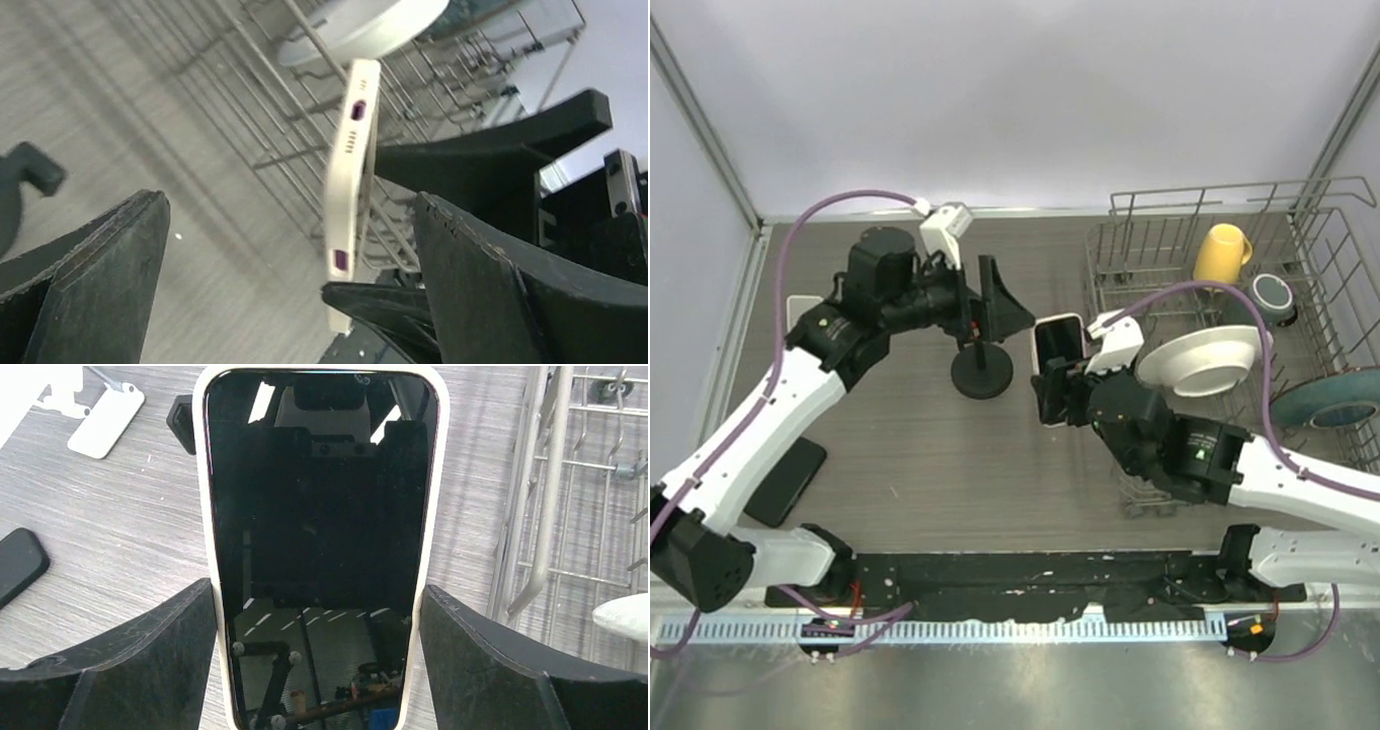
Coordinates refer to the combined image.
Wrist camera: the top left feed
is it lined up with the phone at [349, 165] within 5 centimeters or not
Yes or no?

yes

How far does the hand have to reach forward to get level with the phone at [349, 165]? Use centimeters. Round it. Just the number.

2

